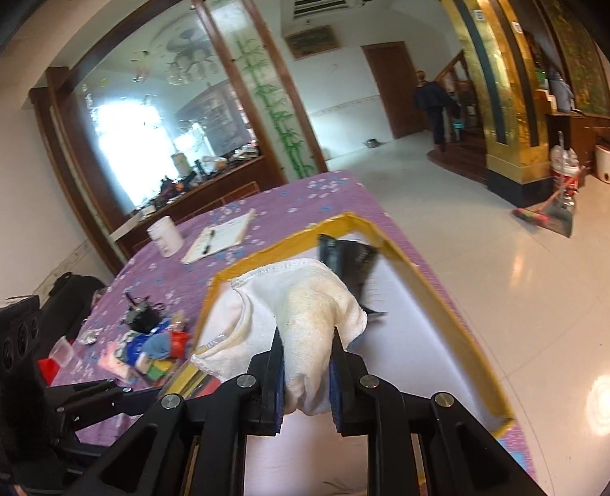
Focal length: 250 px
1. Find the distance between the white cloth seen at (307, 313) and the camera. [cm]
10.2 cm, roughly.
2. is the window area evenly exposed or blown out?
blown out, very bright
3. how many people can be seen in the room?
there's one, over near the stairs.
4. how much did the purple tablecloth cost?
can't tell its price from a photo.
